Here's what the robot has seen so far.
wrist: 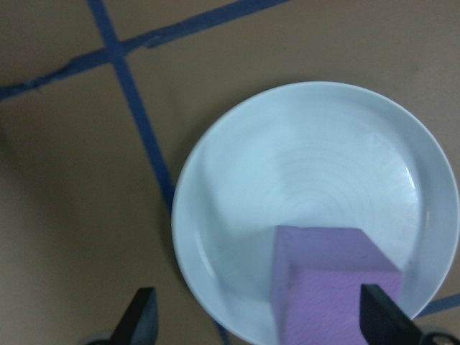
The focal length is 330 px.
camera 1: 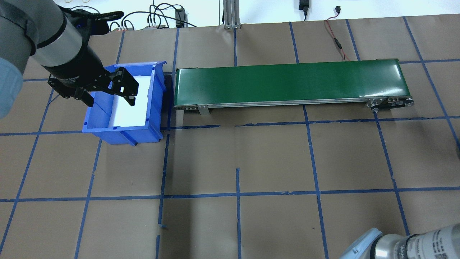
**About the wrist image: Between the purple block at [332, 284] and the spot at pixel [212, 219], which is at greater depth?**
The spot at pixel [212, 219].

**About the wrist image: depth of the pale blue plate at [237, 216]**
263 millimetres.

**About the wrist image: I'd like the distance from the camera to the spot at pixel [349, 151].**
253 millimetres.

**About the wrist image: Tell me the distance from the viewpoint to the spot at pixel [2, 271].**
276 millimetres.

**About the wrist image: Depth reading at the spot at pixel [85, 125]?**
254 millimetres.

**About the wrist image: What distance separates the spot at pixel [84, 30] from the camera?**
242 millimetres.

